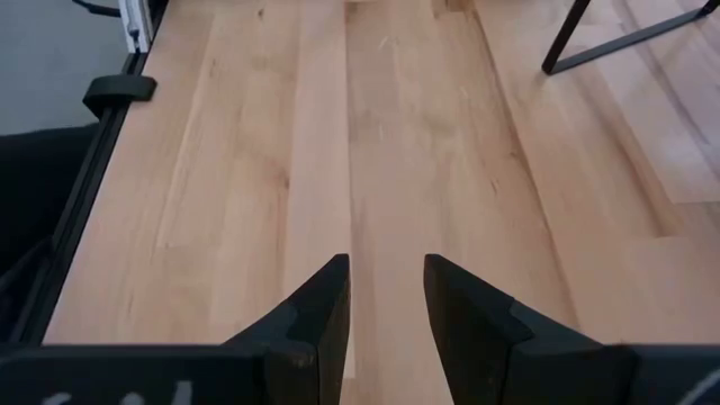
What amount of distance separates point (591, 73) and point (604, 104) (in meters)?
0.04

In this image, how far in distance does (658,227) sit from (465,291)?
9.92 inches

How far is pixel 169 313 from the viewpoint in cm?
23.1

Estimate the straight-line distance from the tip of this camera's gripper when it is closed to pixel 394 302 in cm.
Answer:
12.9

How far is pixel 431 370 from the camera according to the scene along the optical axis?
0.21 meters

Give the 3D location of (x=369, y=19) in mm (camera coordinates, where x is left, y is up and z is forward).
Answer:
(-12, 191, 375)

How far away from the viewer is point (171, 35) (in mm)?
373

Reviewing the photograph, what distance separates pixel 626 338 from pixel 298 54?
342 millimetres

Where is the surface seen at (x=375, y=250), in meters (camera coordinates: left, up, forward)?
(-0.012, -0.031, 0.248)

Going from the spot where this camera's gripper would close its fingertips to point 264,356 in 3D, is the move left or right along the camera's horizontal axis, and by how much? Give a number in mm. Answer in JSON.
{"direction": "left", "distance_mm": 20}

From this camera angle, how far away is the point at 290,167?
0.28 meters

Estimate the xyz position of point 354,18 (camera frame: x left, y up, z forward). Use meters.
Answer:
(0.003, 0.193, 0.376)

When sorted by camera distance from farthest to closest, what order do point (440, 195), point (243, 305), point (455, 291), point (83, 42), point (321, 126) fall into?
point (83, 42) → point (321, 126) → point (440, 195) → point (243, 305) → point (455, 291)

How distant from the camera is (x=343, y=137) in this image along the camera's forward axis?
29.8cm

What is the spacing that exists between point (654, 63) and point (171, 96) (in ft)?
1.45

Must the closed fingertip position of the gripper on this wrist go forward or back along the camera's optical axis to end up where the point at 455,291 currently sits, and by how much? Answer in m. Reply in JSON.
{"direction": "back", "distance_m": 0.029}

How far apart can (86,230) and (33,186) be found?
0.07 metres

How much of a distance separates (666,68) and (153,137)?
1.502 ft

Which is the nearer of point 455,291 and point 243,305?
point 455,291

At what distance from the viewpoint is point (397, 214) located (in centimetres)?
26.1

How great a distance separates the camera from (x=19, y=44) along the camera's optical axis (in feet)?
1.24

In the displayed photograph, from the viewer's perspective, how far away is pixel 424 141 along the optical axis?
0.29 meters

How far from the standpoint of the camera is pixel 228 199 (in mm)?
272

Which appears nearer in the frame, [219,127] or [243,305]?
[243,305]

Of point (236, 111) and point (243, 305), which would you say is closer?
point (243, 305)

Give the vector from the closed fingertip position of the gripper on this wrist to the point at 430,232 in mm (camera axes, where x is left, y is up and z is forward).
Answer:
(-40, -1, 144)

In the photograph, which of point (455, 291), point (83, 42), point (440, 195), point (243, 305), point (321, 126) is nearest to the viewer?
point (455, 291)
